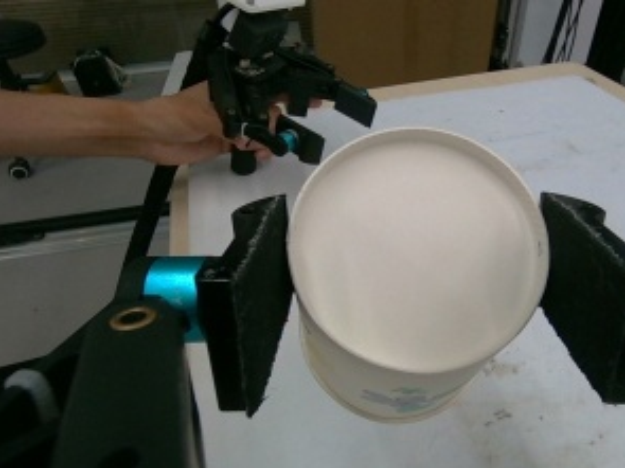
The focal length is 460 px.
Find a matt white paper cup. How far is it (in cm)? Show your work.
Position in the image: (418, 240)
Opposite edges: (313, 173), (494, 354)
Apparent span = √((494 − 313)² + (354 − 173)²) = 256 px
Physical span ≈ 5.4 cm
Depth = focal length × physical span / apparent span = 460 × 5.4 / 256 = 9.7 cm
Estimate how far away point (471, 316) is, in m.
0.095
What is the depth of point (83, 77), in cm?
243.6
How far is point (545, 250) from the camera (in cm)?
9.6
